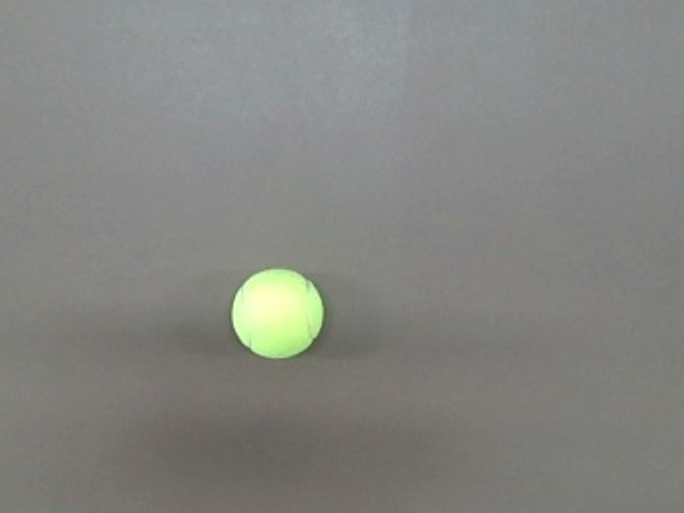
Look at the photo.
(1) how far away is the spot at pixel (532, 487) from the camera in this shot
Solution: 61.9 cm
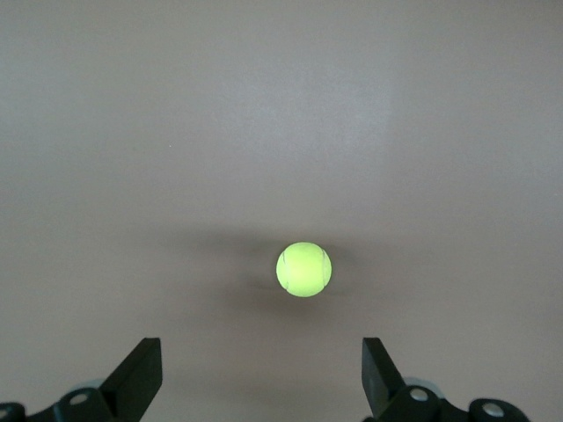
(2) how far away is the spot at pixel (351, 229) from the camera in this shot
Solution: 42.9 cm
